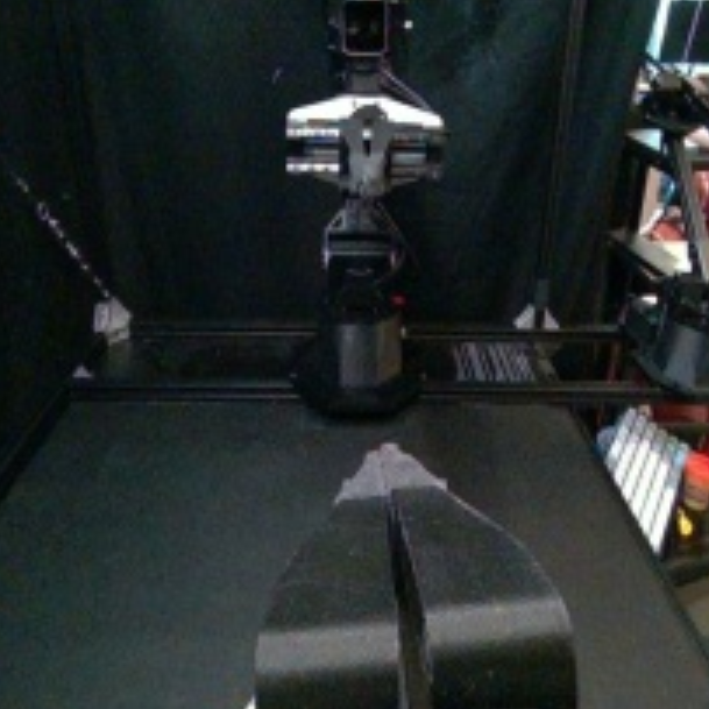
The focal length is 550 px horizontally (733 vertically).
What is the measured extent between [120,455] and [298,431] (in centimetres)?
22.2

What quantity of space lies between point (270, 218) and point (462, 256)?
319mm

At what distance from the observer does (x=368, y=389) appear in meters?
0.74

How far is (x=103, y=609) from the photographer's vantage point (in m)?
0.51

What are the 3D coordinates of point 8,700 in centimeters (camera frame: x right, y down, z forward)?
(-28.2, 21.1, 43.8)

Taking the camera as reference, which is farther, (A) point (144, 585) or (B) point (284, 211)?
(B) point (284, 211)

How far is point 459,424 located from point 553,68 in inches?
16.85

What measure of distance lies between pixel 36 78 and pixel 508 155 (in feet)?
2.20

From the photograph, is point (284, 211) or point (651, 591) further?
point (284, 211)

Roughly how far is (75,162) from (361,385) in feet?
1.62

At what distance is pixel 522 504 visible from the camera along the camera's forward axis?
2.026 feet

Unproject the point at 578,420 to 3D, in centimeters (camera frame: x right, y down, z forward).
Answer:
(31.0, 6.9, 74.5)

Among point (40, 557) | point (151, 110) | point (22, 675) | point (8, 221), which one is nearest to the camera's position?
point (22, 675)

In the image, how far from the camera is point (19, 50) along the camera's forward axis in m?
0.70

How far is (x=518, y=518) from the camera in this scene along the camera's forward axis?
602 mm

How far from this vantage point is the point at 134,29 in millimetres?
815

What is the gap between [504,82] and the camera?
0.83 meters

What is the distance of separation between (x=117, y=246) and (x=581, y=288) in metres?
0.78

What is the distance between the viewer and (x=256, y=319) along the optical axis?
0.96 m

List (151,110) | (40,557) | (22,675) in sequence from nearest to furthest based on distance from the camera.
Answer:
1. (22,675)
2. (40,557)
3. (151,110)

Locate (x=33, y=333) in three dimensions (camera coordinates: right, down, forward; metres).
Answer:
(-0.426, -0.020, 0.733)

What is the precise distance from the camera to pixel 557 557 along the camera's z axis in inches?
21.98

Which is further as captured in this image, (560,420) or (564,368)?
(564,368)
